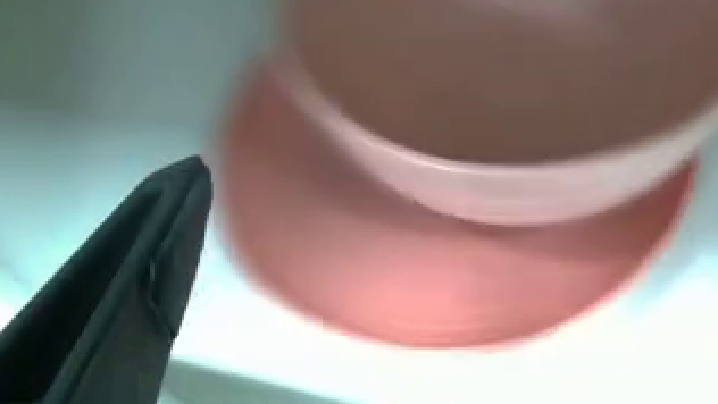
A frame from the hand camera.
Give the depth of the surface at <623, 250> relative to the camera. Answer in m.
0.208 m, roughly.
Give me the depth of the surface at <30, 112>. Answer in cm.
It's about 31.0 cm away.
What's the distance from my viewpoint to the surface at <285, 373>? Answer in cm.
Somewhere near 22.8 cm.
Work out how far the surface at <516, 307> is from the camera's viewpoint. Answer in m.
Maybe 0.208 m.
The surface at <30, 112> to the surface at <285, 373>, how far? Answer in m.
About 0.160 m, straight-line.
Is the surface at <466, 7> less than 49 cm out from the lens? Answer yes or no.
Yes
